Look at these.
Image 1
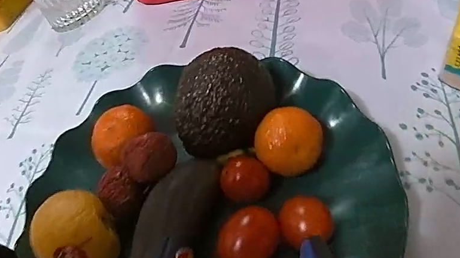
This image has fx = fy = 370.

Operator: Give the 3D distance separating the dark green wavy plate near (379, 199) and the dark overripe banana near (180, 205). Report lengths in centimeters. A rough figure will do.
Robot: 11
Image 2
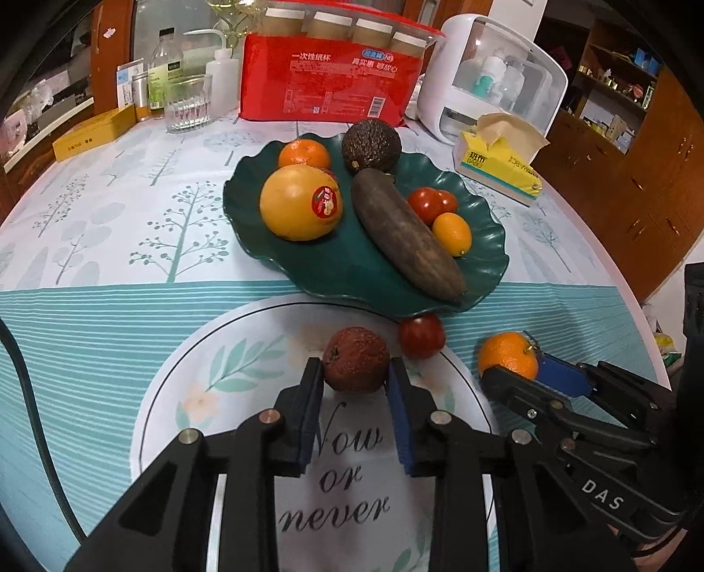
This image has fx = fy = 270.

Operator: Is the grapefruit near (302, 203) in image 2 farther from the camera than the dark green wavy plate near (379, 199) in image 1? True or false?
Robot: False.
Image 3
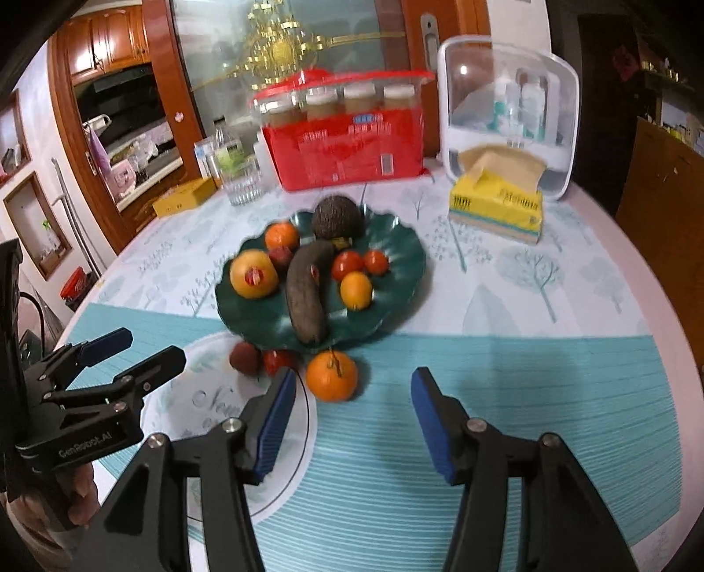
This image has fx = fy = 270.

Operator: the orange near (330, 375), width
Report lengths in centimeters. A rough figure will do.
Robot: 4
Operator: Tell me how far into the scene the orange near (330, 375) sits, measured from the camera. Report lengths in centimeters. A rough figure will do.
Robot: 19
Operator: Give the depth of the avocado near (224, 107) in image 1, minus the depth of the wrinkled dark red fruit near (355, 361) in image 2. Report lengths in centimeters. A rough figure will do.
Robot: 10
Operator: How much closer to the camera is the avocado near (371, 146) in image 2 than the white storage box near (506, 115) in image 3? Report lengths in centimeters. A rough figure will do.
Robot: 12
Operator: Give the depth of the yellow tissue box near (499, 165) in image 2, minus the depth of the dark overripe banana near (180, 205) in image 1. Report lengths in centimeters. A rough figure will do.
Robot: 12
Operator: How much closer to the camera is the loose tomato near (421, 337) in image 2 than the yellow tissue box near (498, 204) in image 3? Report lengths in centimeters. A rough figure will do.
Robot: 16
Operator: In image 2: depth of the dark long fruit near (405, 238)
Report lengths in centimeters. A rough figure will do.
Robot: 16
